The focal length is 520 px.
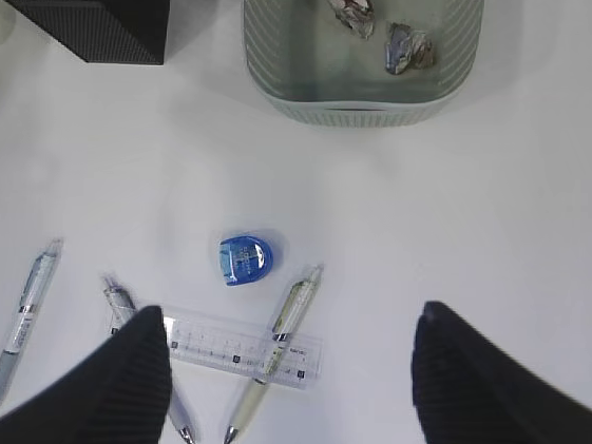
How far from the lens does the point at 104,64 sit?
0.449m

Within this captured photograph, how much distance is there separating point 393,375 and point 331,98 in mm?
221

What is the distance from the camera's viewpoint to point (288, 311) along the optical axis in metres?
0.400

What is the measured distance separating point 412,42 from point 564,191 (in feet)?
0.520

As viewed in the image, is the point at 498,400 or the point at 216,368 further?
the point at 216,368

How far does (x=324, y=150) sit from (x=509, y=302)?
0.180m

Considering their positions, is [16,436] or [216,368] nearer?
[16,436]

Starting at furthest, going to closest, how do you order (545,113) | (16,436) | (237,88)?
(237,88) > (545,113) > (16,436)

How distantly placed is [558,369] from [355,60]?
0.912 feet

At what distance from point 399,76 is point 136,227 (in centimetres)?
24.7

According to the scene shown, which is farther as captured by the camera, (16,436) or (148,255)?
(148,255)

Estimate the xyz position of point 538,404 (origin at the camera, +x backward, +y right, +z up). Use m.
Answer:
(-0.078, 0.036, -0.027)

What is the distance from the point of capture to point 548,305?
382 millimetres

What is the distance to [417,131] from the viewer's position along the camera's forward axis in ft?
1.337

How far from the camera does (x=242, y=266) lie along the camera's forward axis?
1.304 feet

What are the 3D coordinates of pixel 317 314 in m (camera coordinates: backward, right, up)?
(-0.404, 0.016, -0.072)

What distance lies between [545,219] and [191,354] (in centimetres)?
28.9

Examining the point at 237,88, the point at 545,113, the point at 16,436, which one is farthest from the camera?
the point at 237,88

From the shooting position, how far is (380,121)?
0.375 meters

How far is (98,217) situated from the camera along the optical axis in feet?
1.431

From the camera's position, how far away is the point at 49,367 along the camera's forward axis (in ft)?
1.405

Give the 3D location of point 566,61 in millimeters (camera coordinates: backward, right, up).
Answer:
(-397, 206, 123)

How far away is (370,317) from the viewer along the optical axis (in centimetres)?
39.8
